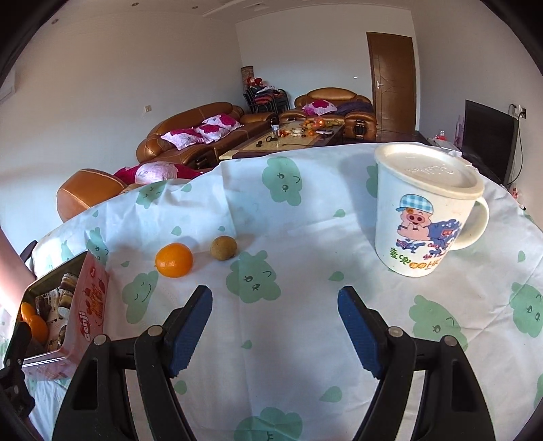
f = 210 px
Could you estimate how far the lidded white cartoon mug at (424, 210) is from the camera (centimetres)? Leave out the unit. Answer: 11
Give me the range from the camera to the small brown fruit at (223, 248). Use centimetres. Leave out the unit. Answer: 20
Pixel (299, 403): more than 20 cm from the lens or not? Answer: no
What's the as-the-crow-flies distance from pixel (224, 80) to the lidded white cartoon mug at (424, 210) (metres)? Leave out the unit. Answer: 4.21
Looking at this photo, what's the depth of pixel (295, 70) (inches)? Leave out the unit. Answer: 123
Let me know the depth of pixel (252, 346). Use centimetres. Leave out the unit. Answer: 14
